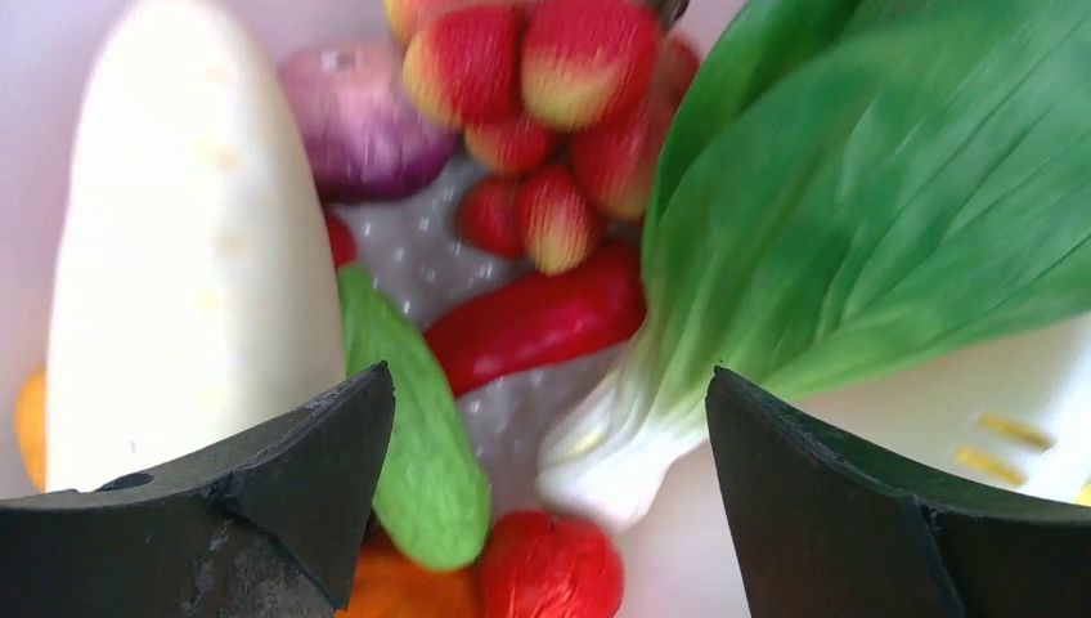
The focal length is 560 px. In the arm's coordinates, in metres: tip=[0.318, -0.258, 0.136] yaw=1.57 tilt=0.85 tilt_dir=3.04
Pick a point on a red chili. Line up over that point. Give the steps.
Red chili: pixel (540, 316)
Spot straight below the gripper: (529, 348)
Gap right in the picture ≈ 0.004 m
Gap up in the picture ≈ 0.013 m
Picture right, in the arm's axes = (cos(yaw), sin(yaw)) = (cos(1.57), sin(1.57)) = (0.001, 1.000)
Picture up, in the arm's axes = (-sin(yaw), cos(yaw)) = (-1.000, 0.001)
Move = gap right × picture right + gap up × picture up = 0.004 × (0.001, 1.000) + 0.013 × (-1.000, 0.001) = (-0.013, 0.004) m
Target = tip + move = (0.318, -0.258) + (-0.013, 0.004) = (0.305, -0.254) m
Distance to move = √((-0.013)² + 0.004²) = 0.014 m
Lined up before moving (within 0.02 m)? 0.014 < 0.02, so yes
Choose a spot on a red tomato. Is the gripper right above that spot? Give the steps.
Red tomato: pixel (553, 567)
Spot straight below the gripper: (529, 348)
Gap right in the picture ≈ 0.008 m
Gap up in the picture ≈ -0.078 m
Picture right, in the arm's axes = (cos(yaw), sin(yaw)) = (cos(1.57), sin(1.57)) = (0.001, 1.000)
Picture up, in the arm's axes = (-sin(yaw), cos(yaw)) = (-1.000, 0.001)
Move = gap right × picture right + gap up × picture up = 0.008 × (0.001, 1.000) + (-0.078) × (-1.000, 0.001) = (0.078, 0.008) m
Target = tip + move = (0.318, -0.258) + (0.078, 0.008) = (0.396, -0.250) m
Distance to move = √(0.078² + 0.008²) = 0.078 m
Lined up (within 0.02 m)? 0.078 ≥ 0.02, so no
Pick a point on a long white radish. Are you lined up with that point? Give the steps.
Long white radish: pixel (180, 245)
Spot straight below the gripper: (529, 348)
Gap right in the picture ≈ -0.088 m
Gap up in the picture ≈ 0.033 m
Picture right, in the arm's axes = (cos(yaw), sin(yaw)) = (cos(1.57), sin(1.57)) = (0.001, 1.000)
Picture up, in the arm's axes = (-sin(yaw), cos(yaw)) = (-1.000, 0.001)
Move = gap right × picture right + gap up × picture up = -0.088 × (0.001, 1.000) + 0.033 × (-1.000, 0.001) = (-0.033, -0.088) m
Target = tip + move = (0.318, -0.258) + (-0.033, -0.088) = (0.285, -0.346) m
Distance to move = √((-0.033)² + (-0.088)²) = 0.094 m
Lined up (within 0.02 m)? 0.094 ≥ 0.02, so no
